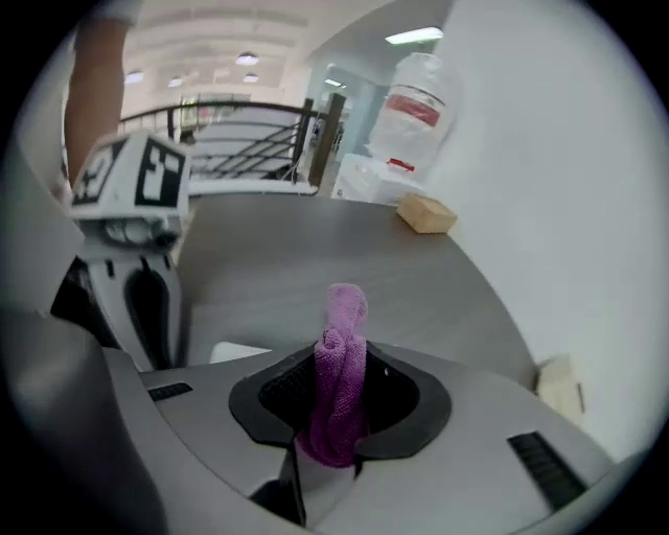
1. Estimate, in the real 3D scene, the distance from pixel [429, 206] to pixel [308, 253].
Approximately 401 mm.
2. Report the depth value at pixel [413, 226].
Approximately 461 mm.
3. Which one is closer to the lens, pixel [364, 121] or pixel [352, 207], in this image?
Pixel [352, 207].
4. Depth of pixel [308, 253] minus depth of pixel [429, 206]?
Approximately -176 mm.
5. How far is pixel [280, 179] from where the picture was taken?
Approximately 1849 mm.
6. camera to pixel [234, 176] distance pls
Approximately 1736 mm.
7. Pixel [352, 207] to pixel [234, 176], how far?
Approximately 2231 mm.
